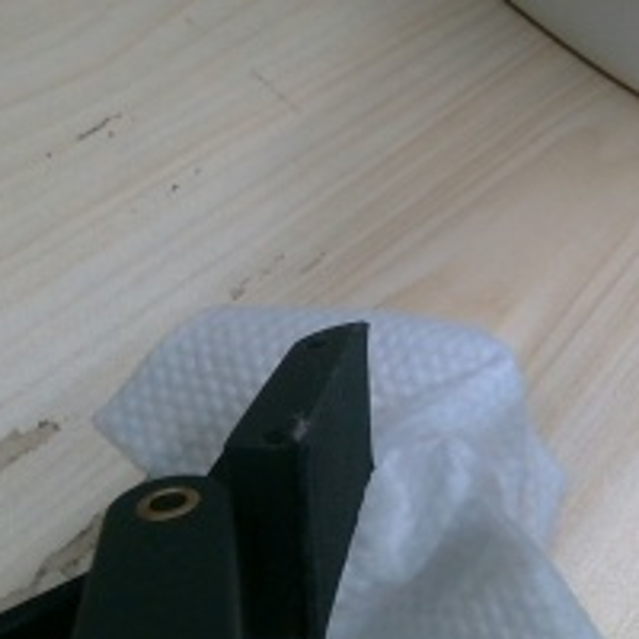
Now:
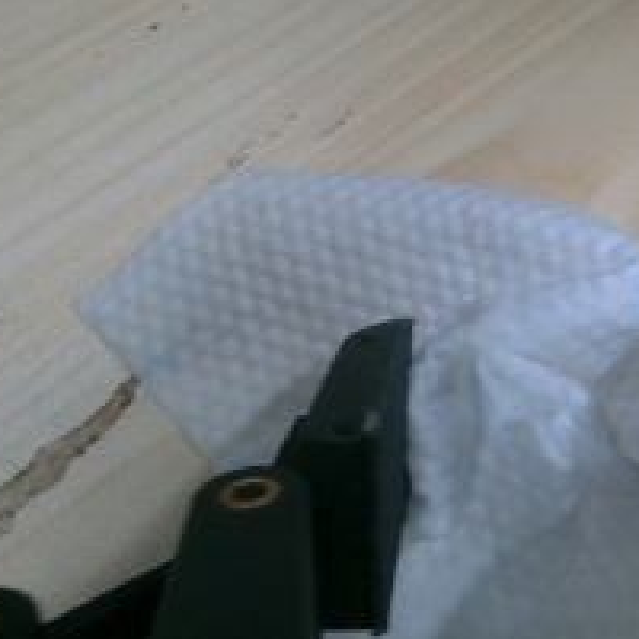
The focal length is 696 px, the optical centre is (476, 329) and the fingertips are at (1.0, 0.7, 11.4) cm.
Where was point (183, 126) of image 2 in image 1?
[197, 266]
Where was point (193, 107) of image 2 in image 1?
[205, 250]
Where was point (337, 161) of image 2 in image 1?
[313, 292]
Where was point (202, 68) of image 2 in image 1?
[212, 220]
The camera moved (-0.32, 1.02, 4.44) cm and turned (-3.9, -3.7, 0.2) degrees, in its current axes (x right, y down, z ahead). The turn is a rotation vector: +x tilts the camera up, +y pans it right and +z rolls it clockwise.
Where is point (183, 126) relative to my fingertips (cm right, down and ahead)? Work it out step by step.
Match in image 1: (197, 266)
Lens distortion: small
Without the rotation = (197, 266) rotated by (3.9, 3.7, -0.2) degrees = (246, 221)
Shift in y = 221 - 126 = 95 px
Pixels from centre = 221 - 329 = -108 px
Depth = (focal length * move down - pixels from centre * move ahead) / shift = (696 * 1.02 - (-108) * 4.44) / 95 = (709.92 - (-479.52)) / 95 = 1189.44 / 95 = 12.5 cm
Right of the camera = (x - centre x) * depth / focal length = (183 - 476) * 12.5 / 696 = -5.3 cm
Down from the camera = (y - centre y) * depth / focal length = (126 - 329) * 12.5 / 696 = -3.6 cm
From the fingertips = (right, down, depth) - fingertips = (-5.3, -3.6, 12.5) - (1.0, 0.7, 11.4) = (-6.3, -4.3, 1.1) cm
Would the fingertips close on that exact spot? no
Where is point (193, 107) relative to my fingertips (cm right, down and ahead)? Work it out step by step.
Match in image 1: (205, 250)
Lens distortion: small
Without the rotation = (205, 250) rotated by (3.9, 3.7, -0.2) degrees = (253, 205)
Shift in y = 205 - 107 = 98 px
Pixels from centre = 205 - 329 = -124 px
Depth = (focal length * move down - pixels from centre * move ahead) / shift = (696 * 1.02 - (-124) * 4.44) / 98 = (709.92 - (-550.56)) / 98 = 1260.48 / 98 = 12.9 cm
Right of the camera = (x - centre x) * depth / focal length = (193 - 476) * 12.9 / 696 = -5.2 cm
Down from the camera = (y - centre y) * depth / focal length = (107 - 329) * 12.9 / 696 = -4.1 cm
From the fingertips = (right, down, depth) - fingertips = (-5.2, -4.1, 12.9) - (1.0, 0.7, 11.4) = (-6.2, -4.8, 1.5) cm
Would the fingertips close on that exact spot? no
